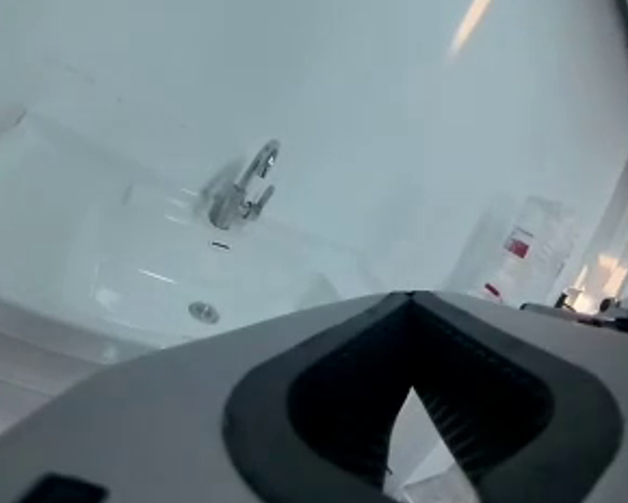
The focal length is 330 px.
Q1. What's the z-distance of the spot at (369, 70) from the camera?
A1. 0.829 meters

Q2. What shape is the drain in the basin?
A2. Round

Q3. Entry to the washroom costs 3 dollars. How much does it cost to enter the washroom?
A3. It costs 3 dollars to enter the washroom.

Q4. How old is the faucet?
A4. Can't tell from the photo.

Q5. How far back from the lens is the spot at (527, 272)?
A5. 1.116 meters

Q6. Estimate the camera's range to the spot at (323, 40).
A6. 0.741 meters

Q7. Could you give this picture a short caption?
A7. Gripper's view above a bathroom sink

Q8. How far is the sink at pixel (128, 265) from where the picture was taken?
A8. 0.700 meters

